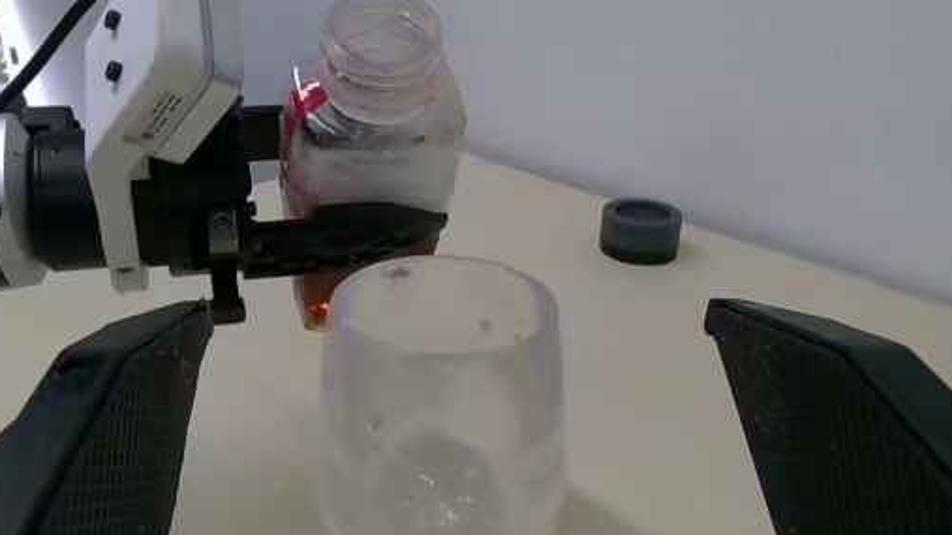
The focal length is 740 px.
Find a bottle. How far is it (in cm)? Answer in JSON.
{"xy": [376, 109], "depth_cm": 22.0}
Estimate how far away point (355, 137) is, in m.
0.225
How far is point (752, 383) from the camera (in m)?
0.092
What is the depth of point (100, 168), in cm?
21.2
